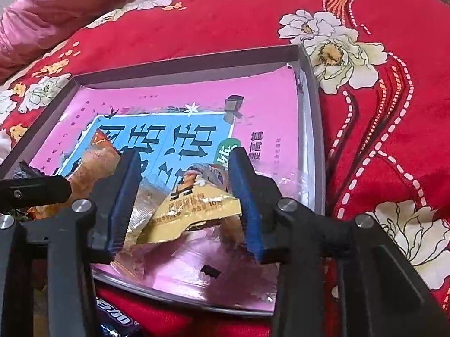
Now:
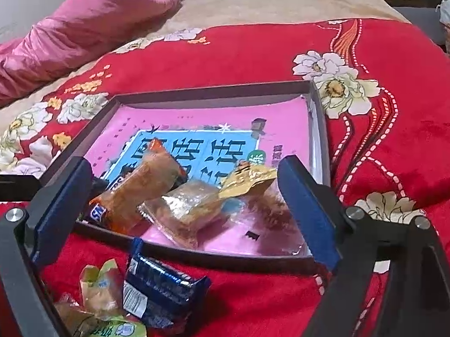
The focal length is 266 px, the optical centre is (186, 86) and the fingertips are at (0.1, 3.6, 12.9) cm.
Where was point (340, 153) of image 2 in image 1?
[340, 144]
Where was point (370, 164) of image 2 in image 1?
[382, 162]
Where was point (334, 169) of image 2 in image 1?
[331, 167]
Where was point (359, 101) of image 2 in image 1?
[362, 70]
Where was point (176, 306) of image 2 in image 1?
out of view
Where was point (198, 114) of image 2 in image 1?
[163, 93]
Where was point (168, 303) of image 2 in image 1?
out of view
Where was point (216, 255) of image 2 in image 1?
[165, 293]
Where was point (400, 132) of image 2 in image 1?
[418, 114]
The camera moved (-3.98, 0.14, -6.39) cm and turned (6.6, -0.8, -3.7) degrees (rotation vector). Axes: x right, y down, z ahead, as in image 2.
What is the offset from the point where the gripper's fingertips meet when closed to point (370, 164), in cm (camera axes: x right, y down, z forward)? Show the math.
In image 1: (382, 162)
Lens distortion: significant, but it mostly cancels in the depth
With the camera's turn undone = (382, 162) rotated by (-6.6, 0.8, 3.7) degrees = (390, 211)
Parallax in y = 211 - 164 = 47 px
Pixels from centre = 211 - 86 = 125 px
Depth = (focal length · move down - pixels from centre · move ahead) / parallax = (266 · 0.14 - 125 · (-6.39)) / 47 = (37.24 - (-798.75)) / 47 = 835.99 / 47 = 17.8 cm
Right of the camera ≈ 15.5 cm
Down from the camera ≈ 6.6 cm
Offset = (right, down, depth) - fingertips = (15.5, 6.6, 17.8) - (0.1, 3.6, 12.9) = (15.4, 3.0, 4.9) cm
Between the fingers? no
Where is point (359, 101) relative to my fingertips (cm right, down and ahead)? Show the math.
In image 1: (362, 70)
Lens distortion: too large to triangulate
Depth ≈ 27.3 cm
Right of the camera ≈ 21.0 cm
Down from the camera ≈ 1.8 cm
Offset = (right, down, depth) - fingertips = (21.0, 1.8, 27.3) - (0.1, 3.6, 12.9) = (20.9, -1.8, 14.4) cm
Between the fingers? no
